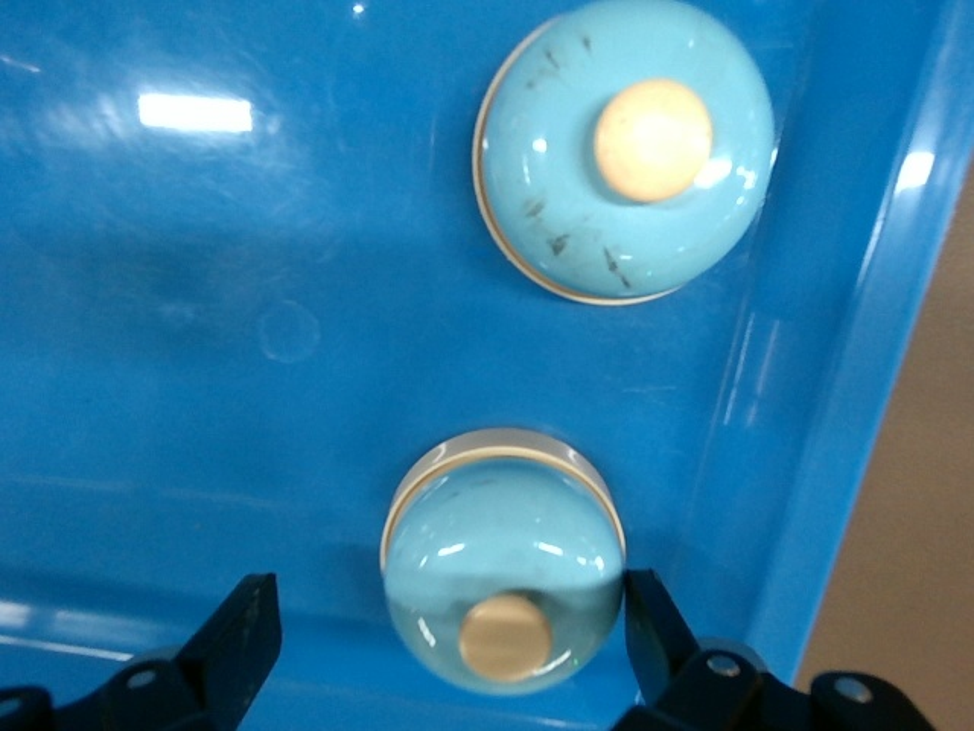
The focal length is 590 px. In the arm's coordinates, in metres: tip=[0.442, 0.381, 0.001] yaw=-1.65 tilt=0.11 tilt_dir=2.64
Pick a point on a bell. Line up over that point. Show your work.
Bell: pixel (624, 145)
Where the gripper would land: (451, 582)
Error right in the picture ≈ 0.036 m
Error up in the picture ≈ 0.108 m
Picture right, in the arm's axes = (cos(yaw), sin(yaw)) = (cos(-1.65), sin(-1.65)) = (-0.079, -0.997)
Picture up, in the arm's axes = (-sin(yaw), cos(yaw)) = (0.997, -0.079)
Move = error right × picture right + error up × picture up = 0.036 × (-0.079, -0.997) + 0.108 × (0.997, -0.079) = (0.105, -0.044) m
New position = tip + move = (0.442, 0.381) + (0.105, -0.044) = (0.547, 0.337) m
Distance to move = √(0.105² + (-0.044)²) = 0.114 m
Lined up before moving (within 0.02 m)? 0.114 ≥ 0.02, so no
